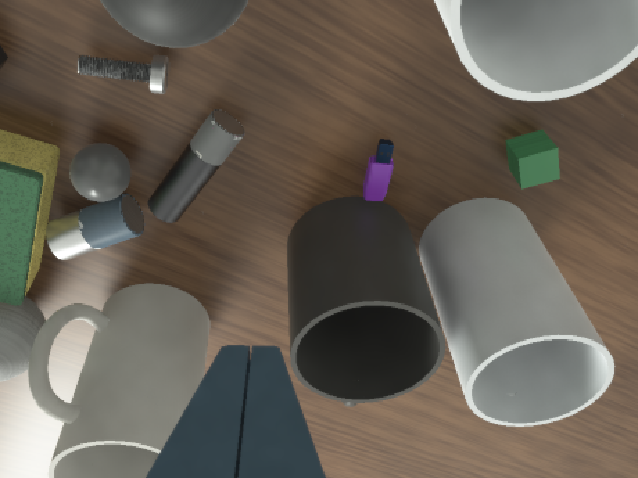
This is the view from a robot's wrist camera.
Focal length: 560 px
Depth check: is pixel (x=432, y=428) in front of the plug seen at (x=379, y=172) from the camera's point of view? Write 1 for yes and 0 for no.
0

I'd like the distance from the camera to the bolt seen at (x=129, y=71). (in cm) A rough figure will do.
Approximately 27 centimeters

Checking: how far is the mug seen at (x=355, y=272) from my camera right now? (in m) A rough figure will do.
Approximately 0.29 meters

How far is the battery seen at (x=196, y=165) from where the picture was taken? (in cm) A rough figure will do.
Approximately 30 centimeters

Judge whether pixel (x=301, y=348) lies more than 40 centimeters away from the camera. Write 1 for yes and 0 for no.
0

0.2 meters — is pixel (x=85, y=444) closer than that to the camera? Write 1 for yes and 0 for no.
0

